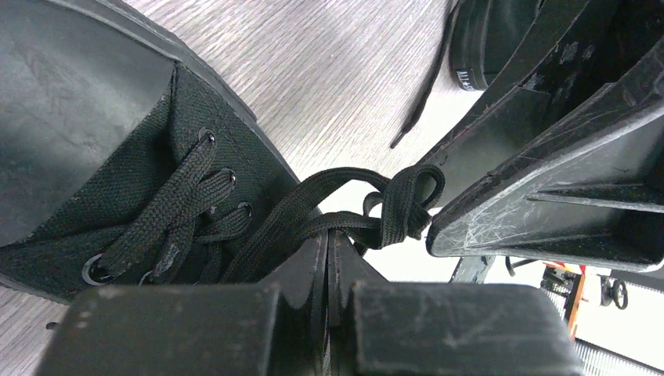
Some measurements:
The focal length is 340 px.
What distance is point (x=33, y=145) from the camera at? 0.074 meters.
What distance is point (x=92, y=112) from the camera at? 0.081 meters.
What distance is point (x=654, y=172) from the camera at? 0.110 meters.
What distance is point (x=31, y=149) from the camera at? 0.073 meters.
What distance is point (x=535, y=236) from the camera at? 0.116 meters.
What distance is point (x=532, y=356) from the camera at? 0.030 meters.
